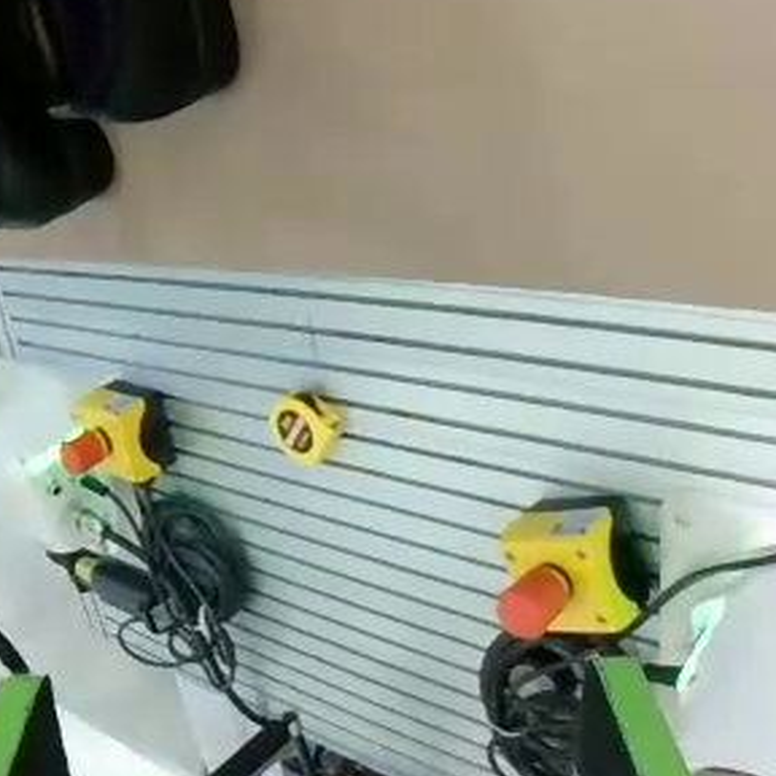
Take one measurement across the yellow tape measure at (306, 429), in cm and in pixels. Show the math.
True span: about 5.7 cm
Edges: (279, 405), (330, 449)
Span in the image = sqrt((330 - 279)^2 + (449 - 405)^2) = 67 px
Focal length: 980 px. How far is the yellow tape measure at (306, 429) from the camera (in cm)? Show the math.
Depth = focal length * true span / span in the image = 980 * 5.7 / 67 = 83.4 cm
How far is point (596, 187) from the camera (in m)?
0.41
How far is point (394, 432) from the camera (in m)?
0.76
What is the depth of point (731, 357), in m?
0.54
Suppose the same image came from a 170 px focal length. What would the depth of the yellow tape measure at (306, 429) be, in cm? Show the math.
Depth = focal length * true span / span in the image = 170 * 5.7 / 67 = 14.5 cm
